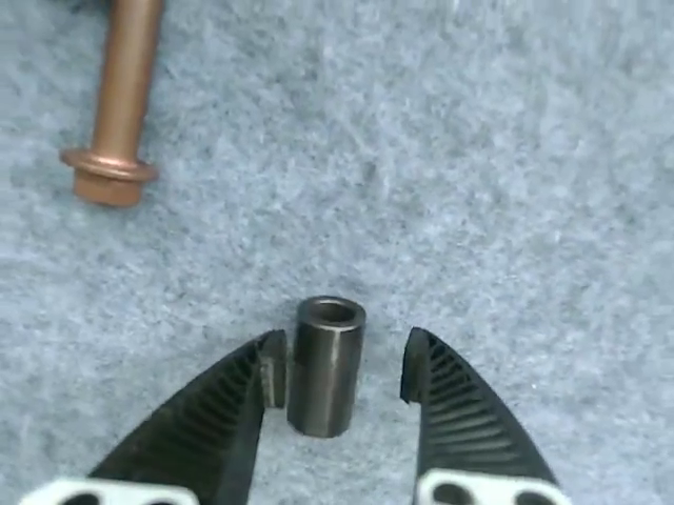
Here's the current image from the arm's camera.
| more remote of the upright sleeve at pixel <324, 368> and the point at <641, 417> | The point at <641, 417> |
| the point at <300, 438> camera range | 5.7 inches |
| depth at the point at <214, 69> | 4.2 inches |
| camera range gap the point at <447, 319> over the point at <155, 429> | 1.7 inches |
